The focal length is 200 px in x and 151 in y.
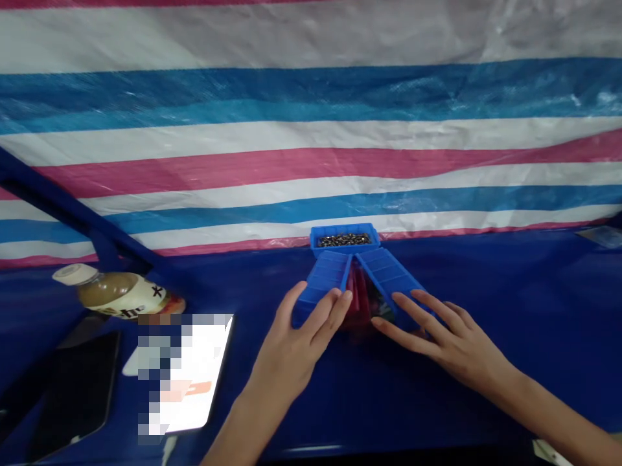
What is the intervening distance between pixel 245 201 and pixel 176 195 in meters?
0.12

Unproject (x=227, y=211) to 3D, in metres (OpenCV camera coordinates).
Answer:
(-0.175, -0.059, 0.456)

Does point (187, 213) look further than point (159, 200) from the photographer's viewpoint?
Yes

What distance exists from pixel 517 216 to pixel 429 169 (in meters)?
0.30

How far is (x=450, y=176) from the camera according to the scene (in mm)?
407

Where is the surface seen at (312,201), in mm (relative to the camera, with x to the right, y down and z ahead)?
(6, -93, 453)

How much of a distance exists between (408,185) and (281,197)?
27.3 centimetres

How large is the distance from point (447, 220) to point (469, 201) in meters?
0.07

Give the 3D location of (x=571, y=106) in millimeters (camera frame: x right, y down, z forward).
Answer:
(370, -238, 254)

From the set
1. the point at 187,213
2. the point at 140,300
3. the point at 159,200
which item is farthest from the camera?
the point at 187,213

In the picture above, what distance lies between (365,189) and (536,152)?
0.33 meters

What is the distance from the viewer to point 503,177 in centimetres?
39.1

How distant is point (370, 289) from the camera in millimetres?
293

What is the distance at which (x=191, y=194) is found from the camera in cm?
40.6

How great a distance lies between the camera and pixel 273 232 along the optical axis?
1.664ft

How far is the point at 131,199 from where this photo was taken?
0.41 metres

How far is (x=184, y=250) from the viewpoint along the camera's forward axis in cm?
50.9

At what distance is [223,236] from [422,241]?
0.49 m

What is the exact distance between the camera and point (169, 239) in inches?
19.76

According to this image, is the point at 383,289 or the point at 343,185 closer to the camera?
the point at 383,289

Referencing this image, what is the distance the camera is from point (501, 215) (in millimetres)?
441

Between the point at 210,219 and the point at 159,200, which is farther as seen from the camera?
the point at 210,219

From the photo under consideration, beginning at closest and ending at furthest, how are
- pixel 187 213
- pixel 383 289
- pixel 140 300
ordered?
pixel 383 289
pixel 140 300
pixel 187 213
